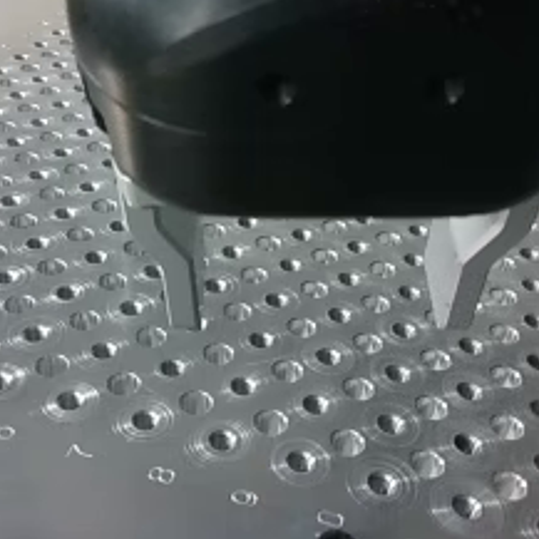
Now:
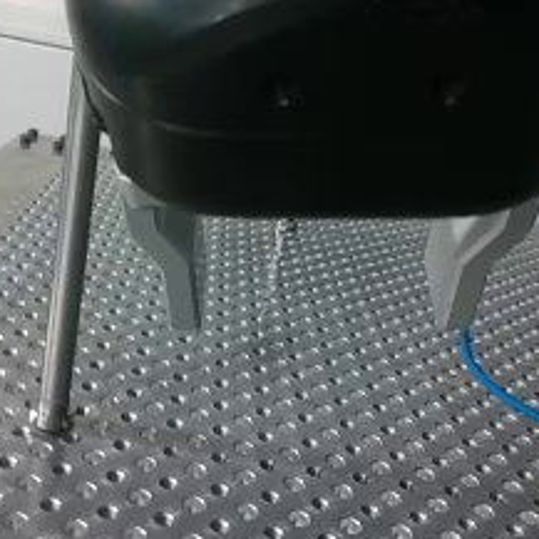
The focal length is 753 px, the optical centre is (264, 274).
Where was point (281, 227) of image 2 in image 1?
out of view
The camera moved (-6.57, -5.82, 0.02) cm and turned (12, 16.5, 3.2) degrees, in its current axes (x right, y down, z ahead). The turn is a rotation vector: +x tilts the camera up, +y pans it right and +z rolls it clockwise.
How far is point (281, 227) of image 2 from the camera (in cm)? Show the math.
Same point in image 1: out of view, so can't triangulate
Depth ≈ 61.0 cm
